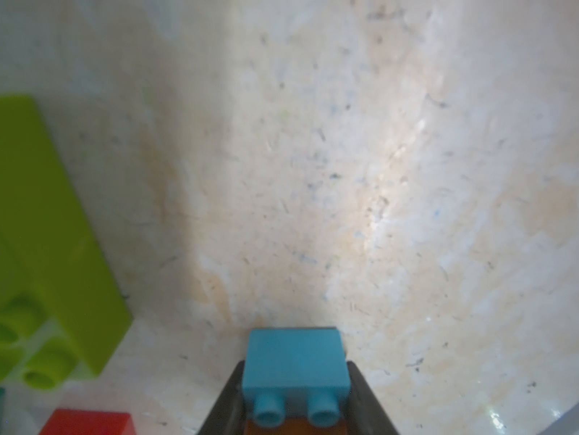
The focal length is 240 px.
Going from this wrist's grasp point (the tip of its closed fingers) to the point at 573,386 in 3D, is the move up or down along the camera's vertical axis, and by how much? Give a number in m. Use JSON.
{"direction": "down", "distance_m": 0.018}

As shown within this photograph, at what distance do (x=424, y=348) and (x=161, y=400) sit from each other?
0.11 meters

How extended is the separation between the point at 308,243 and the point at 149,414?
0.11m

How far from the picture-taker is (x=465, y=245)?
7.0 centimetres

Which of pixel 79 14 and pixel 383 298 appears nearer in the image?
pixel 79 14

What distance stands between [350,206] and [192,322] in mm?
62

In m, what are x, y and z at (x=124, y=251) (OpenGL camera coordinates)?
(-0.045, -0.009, -0.066)

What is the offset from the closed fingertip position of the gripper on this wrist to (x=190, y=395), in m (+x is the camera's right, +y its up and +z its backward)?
(-0.042, -0.015, -0.006)

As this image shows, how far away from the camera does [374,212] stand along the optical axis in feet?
0.21

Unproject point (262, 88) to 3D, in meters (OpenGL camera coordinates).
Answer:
(-0.005, 0.024, -0.051)

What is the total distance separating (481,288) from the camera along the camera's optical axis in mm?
78

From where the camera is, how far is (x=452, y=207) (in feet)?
0.21

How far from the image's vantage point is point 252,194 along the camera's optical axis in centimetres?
6.0

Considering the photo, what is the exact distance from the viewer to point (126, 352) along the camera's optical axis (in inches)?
3.34

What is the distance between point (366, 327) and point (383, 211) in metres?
0.04

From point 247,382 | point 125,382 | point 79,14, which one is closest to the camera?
point 79,14

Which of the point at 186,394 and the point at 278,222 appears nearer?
the point at 278,222

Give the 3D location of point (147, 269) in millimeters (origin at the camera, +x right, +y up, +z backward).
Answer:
(-41, -14, -69)

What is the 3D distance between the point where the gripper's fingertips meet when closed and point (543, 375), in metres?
0.11

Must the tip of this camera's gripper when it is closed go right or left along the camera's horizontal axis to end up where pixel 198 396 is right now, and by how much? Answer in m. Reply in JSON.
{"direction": "left", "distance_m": 0.039}

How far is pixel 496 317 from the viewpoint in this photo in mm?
85

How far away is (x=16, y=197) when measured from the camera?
0.04m

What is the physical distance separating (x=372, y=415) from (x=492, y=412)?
0.349 feet

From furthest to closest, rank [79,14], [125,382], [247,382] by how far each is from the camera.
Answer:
1. [125,382]
2. [247,382]
3. [79,14]

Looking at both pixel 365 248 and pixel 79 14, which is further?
pixel 365 248

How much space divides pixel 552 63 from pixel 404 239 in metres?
0.04

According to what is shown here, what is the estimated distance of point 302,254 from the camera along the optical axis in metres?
0.07
